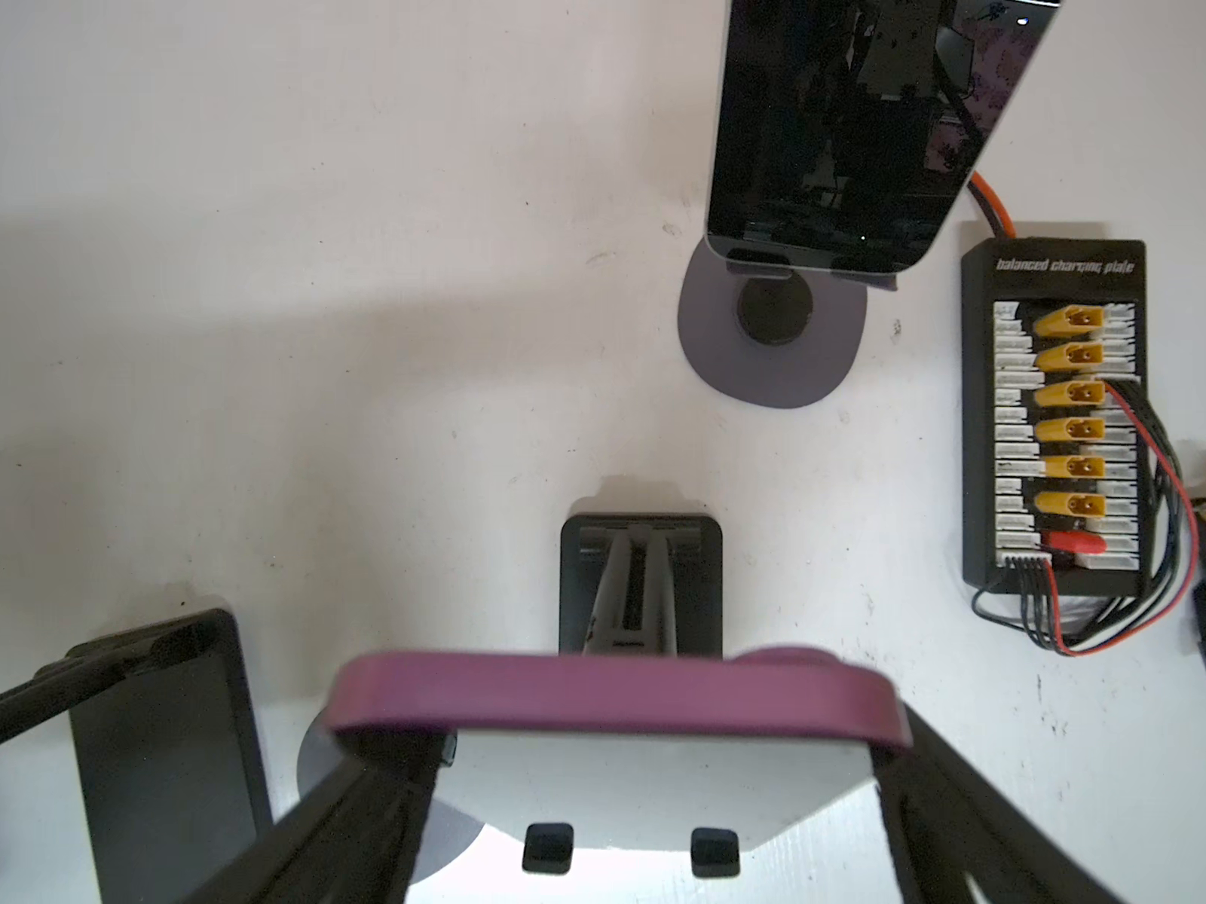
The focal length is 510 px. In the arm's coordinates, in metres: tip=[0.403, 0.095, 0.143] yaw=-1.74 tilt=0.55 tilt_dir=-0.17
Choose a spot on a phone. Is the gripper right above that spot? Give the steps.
Phone: pixel (620, 698)
Going straight down, the gripper lands at: (650, 586)
Error right in the image ≈ -0.002 m
Error up in the image ≈ 0.020 m, ignoring height (the point only appears below the landing spot because of the viewpoint)
Image right, in the arm's axes = (cos(yaw), sin(yaw)) = (cos(-1.74), sin(-1.74)) = (-0.168, -0.986)
Image up, in the arm's axes = (-sin(yaw), cos(yaw)) = (0.986, -0.168)
Move = error right × image right + error up × image up = -0.002 × (-0.168, -0.986) + 0.020 × (0.986, -0.168) = (0.020, -0.001) m
Target = tip + move = (0.403, 0.095) + (0.020, -0.001) = (0.423, 0.094) m
Distance to move = √(0.020² + (-0.001)²) = 0.02002 m
Lined up (within 0.02 m)? 0.02002 ≥ 0.02, so no
